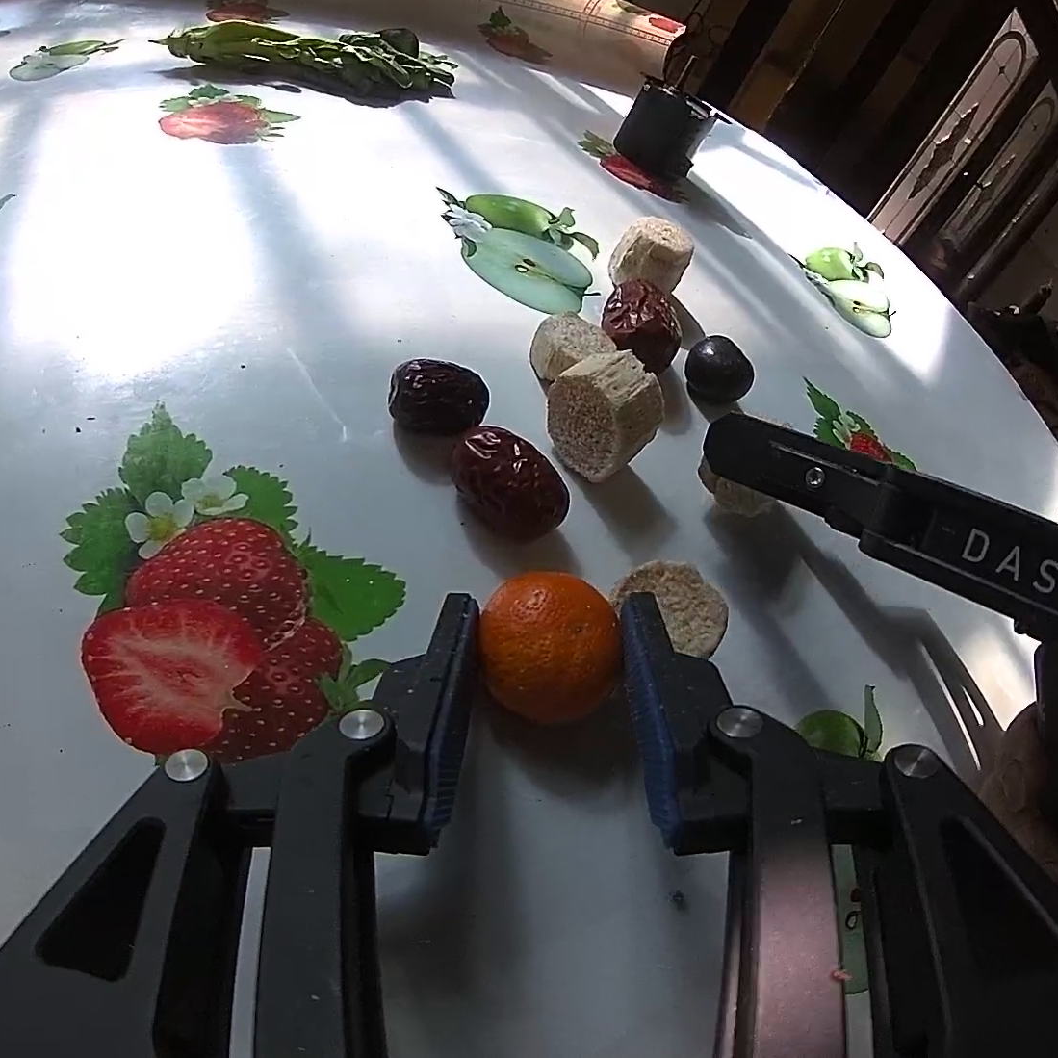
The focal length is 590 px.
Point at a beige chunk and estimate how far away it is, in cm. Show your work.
Location: (603, 403)
Edges: (562, 372), (639, 449)
Apparent span = √((639 − 562)² + (449 − 372)²) = 109 px
Real span ≈ 3.0 cm
Distance from the camera = focal length × real span ÷ apparent span = 590 × 3.0 ÷ 109 = 16.2 cm
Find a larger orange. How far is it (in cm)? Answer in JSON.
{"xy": [550, 647], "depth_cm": 11.0}
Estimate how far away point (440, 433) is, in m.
0.160
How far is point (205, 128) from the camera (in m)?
0.217
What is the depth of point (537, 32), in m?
0.504
